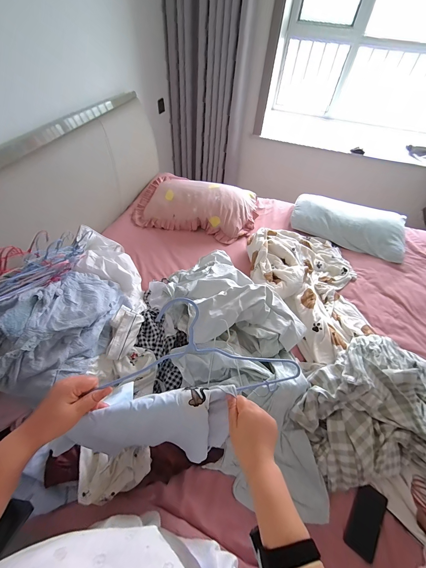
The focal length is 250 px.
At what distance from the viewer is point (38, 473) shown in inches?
26.68

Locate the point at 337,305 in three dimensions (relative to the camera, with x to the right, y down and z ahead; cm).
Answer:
(58.4, 9.9, 116.1)

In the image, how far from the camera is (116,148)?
1288 mm

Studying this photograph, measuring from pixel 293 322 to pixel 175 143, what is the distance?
2082 mm

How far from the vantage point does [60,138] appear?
1.065 meters

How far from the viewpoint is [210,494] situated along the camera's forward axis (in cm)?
71.1

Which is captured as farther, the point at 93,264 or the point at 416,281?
the point at 416,281

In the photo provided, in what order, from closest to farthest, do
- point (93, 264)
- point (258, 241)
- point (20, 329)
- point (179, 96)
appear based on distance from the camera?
point (20, 329) → point (93, 264) → point (258, 241) → point (179, 96)

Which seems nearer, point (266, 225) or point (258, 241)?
point (258, 241)

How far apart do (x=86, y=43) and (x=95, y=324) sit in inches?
54.72

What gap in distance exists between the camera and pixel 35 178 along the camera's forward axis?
104.7 centimetres

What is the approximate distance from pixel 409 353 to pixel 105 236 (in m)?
1.535

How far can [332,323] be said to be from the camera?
3.467ft

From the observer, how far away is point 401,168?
210.9cm

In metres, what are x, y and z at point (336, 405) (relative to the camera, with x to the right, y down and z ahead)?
(0.380, 0.375, 0.760)

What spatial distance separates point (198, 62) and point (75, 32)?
3.306ft

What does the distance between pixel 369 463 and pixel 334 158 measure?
2103mm

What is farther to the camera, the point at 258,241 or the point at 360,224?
the point at 360,224

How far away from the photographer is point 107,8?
1212 millimetres

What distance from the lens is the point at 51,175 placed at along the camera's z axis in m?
1.096

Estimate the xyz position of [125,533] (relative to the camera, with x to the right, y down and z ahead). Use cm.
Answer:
(-10.4, 29.7, 29.5)

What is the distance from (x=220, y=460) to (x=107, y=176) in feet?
4.433

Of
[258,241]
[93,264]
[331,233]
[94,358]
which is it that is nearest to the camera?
[94,358]
